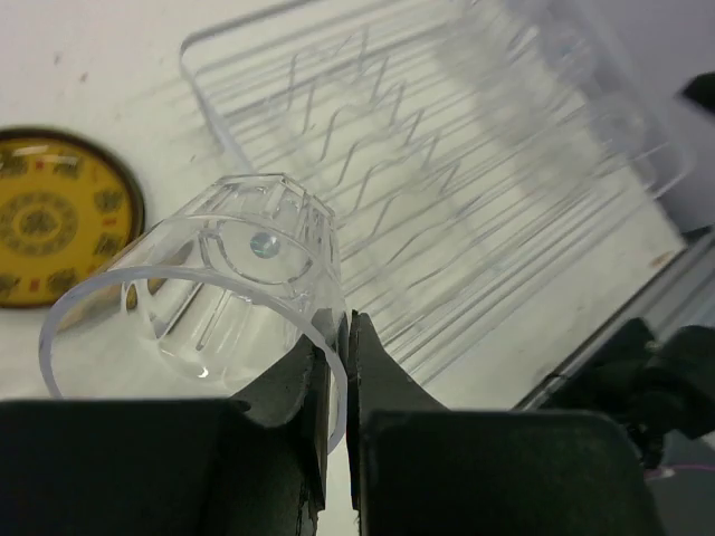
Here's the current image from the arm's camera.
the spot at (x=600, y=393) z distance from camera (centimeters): 43
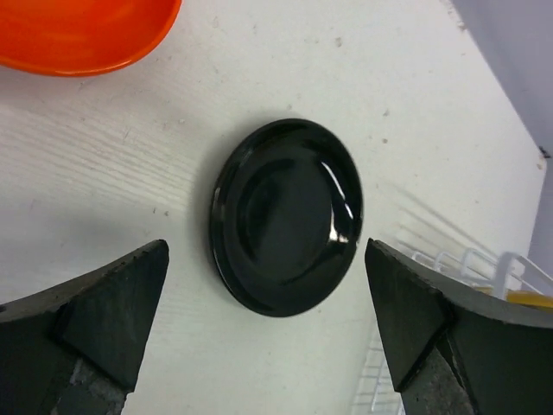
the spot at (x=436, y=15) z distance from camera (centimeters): 38
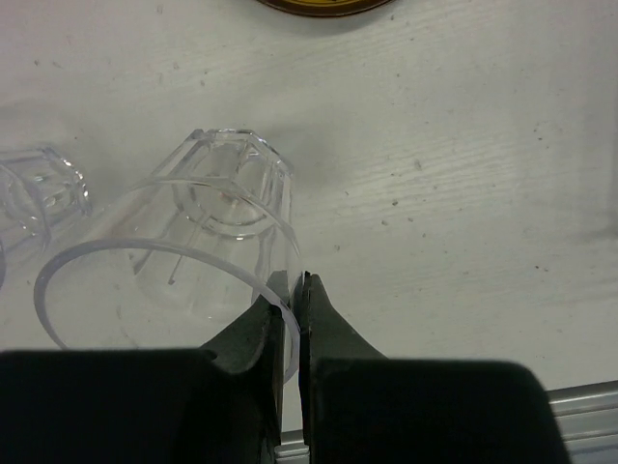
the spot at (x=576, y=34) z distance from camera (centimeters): 22
